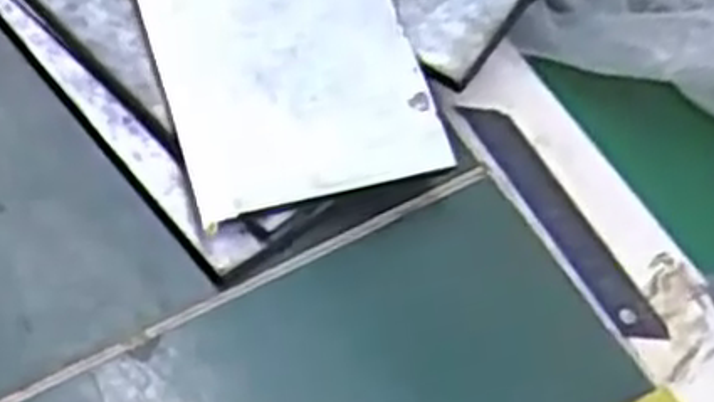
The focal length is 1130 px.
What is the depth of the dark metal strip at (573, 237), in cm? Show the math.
Edge pixels: (475, 108), (650, 338)
Real span ≈ 9.7 cm
Span in the image = √((650 - 475)² + (338 - 108)²) = 289 px
Depth = focal length · real span / span in the image = 1130 · 9.7 / 289 = 37.9 cm
